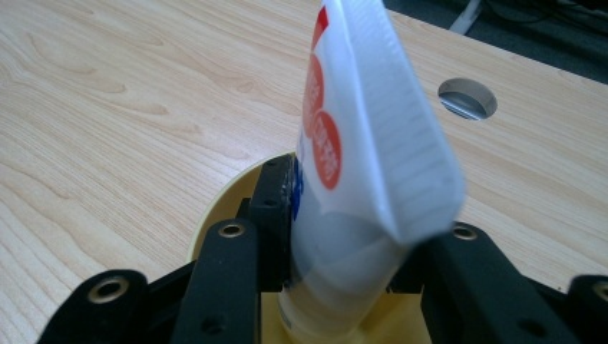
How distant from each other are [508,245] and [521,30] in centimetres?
162.2

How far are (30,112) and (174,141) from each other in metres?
0.13

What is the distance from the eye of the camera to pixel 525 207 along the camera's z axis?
0.22 m

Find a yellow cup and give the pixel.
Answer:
[215, 208]

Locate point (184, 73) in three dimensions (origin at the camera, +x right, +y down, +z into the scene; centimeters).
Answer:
(-10.8, -8.9, 28.1)

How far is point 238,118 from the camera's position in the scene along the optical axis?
0.25 metres

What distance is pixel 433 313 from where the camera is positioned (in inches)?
2.75

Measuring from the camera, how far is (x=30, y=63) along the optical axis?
0.934 ft

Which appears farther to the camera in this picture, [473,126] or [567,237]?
[473,126]

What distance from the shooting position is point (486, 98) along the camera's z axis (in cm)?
27.5

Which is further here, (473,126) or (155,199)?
(473,126)

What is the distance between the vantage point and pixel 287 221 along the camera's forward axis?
0.272 feet

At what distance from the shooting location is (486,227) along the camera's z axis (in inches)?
8.16

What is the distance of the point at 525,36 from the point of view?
1.38m

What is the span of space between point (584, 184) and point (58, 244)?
36.5 centimetres

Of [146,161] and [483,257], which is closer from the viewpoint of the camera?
[483,257]

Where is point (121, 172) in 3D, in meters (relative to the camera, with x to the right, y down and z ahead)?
(-0.133, 0.001, 0.226)
